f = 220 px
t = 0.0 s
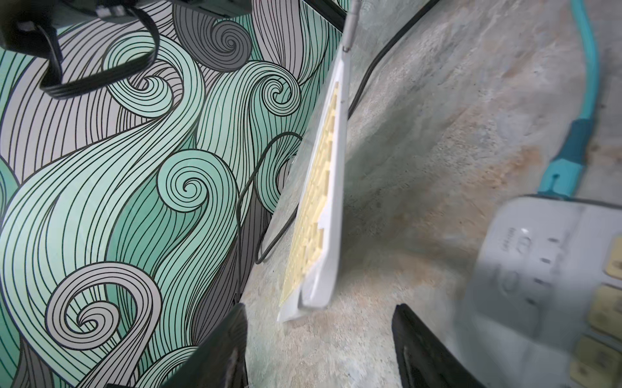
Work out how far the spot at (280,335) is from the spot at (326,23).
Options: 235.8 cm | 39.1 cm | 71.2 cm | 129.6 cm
71.2 cm
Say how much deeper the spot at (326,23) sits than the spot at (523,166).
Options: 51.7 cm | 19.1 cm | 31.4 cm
51.7 cm
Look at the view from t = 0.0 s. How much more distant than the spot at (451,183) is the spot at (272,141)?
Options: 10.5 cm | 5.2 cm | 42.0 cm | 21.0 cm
42.0 cm
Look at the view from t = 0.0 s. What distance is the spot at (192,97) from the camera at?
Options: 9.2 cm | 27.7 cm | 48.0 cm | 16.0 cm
48.0 cm
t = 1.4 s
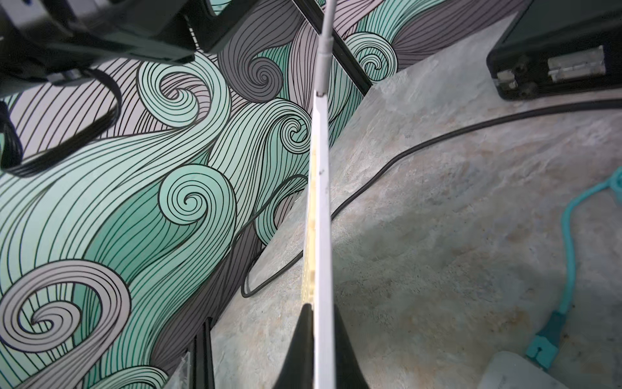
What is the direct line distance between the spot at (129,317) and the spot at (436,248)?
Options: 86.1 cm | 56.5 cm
56.5 cm
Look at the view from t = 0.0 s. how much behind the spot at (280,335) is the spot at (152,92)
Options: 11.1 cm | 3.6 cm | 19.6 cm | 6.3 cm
19.6 cm
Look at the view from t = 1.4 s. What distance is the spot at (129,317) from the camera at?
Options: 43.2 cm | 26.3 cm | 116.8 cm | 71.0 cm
43.2 cm
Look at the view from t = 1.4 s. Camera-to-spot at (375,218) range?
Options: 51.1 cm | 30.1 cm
30.1 cm
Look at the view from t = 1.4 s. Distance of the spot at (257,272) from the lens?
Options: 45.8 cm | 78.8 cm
45.8 cm
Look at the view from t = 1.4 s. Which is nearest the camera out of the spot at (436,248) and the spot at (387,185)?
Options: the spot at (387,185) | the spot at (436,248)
the spot at (436,248)
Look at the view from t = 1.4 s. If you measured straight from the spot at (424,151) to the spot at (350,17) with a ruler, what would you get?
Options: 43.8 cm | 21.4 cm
43.8 cm
